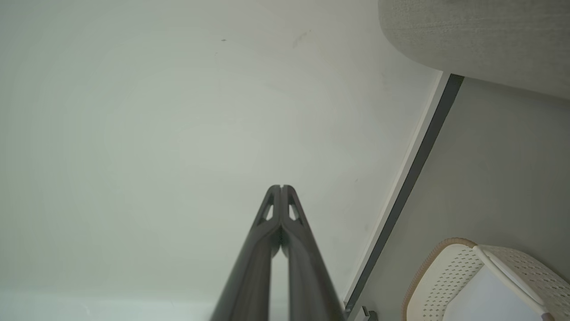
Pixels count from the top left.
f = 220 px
If you measured from the camera, how much farther would point 168,232 be than point 515,237?
1) 66 centimeters
2) 34 centimeters
2
I want to know how far point 474,269 is from the camera.
1) 44 centimeters
2) 30 centimeters
1
How far away from the viewer does point 395,211 sit?
1) 140 centimeters
2) 40 centimeters
3) 261 centimeters
4) 75 centimeters
4
What is the depth value of point 501,118?
1) 44 centimeters
2) 90 centimeters
3) 63 centimeters
4) 129 centimeters
1
Determine whether point 378,63 or point 163,207 is closer to the camera.
1) point 163,207
2) point 378,63
2
Straight-line distance, point 515,237 to point 395,211?
1) 35 centimeters
2) 22 centimeters
1
